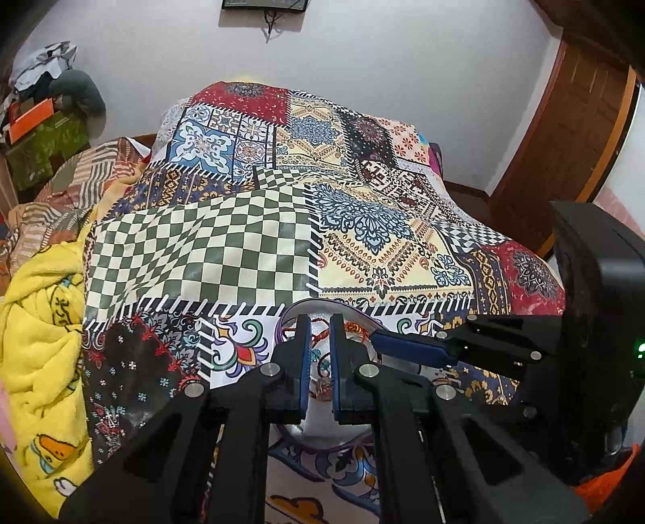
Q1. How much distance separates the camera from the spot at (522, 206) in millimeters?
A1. 1451 mm

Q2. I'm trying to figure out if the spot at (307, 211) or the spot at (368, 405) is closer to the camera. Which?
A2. the spot at (368, 405)

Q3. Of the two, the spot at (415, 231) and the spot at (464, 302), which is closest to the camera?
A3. the spot at (464, 302)

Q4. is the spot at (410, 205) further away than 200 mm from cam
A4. yes

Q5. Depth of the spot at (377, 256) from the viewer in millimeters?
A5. 230 mm

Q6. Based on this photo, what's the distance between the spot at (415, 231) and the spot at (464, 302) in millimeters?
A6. 96 mm

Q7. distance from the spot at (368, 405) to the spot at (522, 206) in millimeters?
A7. 2129 mm

